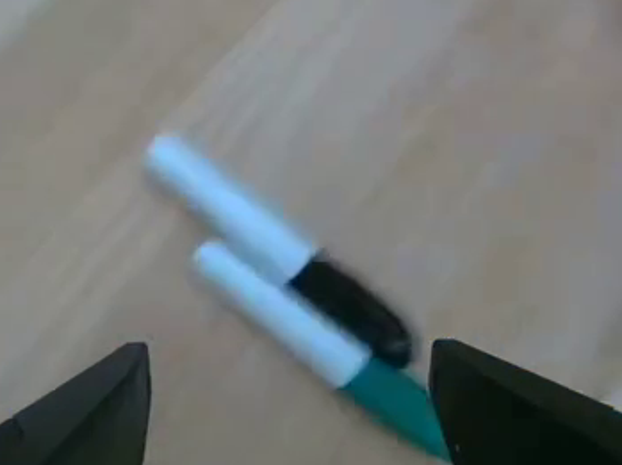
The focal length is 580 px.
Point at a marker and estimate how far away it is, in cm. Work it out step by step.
Location: (287, 257)
Edge pixels: (150, 150), (410, 355)
Span in pixels = sqrt((410 - 150)**2 + (355 - 150)**2) = 331 px
Physical span ~ 9.1 cm
Depth = focal length * physical span / span in pixels = 580 * 9.1 / 331 = 15.9 cm
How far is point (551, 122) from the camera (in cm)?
18.2
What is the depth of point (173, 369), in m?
0.15
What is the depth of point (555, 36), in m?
0.19
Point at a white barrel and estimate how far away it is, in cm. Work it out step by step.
Location: (307, 334)
Edge pixels: (200, 246), (357, 372)
Span in pixels = sqrt((357 - 200)**2 + (372 - 246)**2) = 201 px
Physical span ~ 5.4 cm
Depth = focal length * physical span / span in pixels = 580 * 5.4 / 201 = 15.6 cm
